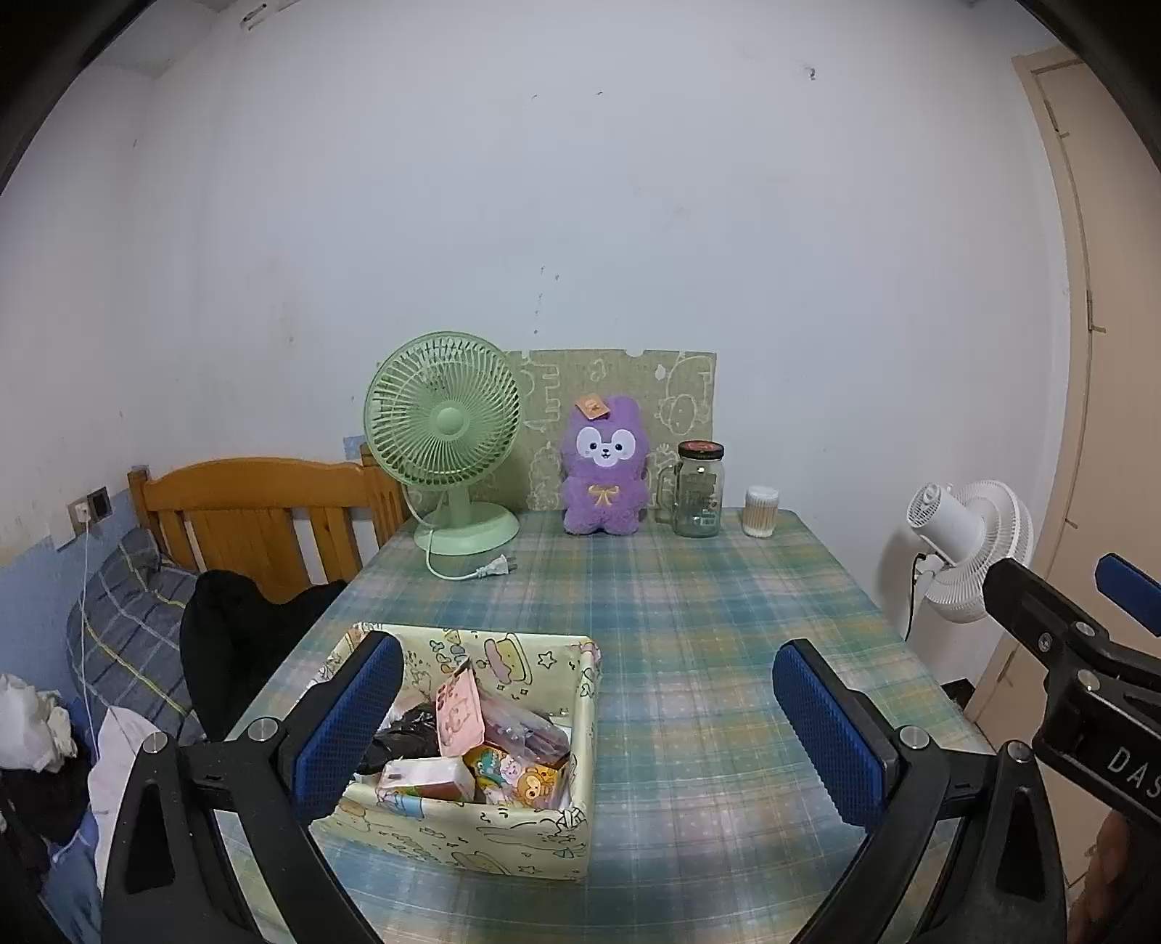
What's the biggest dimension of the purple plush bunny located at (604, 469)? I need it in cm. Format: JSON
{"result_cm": 22.3}
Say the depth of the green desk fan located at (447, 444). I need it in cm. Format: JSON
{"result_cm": 54.7}
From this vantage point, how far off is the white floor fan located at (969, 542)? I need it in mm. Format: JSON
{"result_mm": 590}
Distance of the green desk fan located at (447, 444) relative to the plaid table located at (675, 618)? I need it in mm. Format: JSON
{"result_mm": 352}
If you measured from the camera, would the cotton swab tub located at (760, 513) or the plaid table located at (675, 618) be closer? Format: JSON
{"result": "plaid table"}
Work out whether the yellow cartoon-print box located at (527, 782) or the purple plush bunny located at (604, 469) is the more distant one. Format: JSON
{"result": "purple plush bunny"}
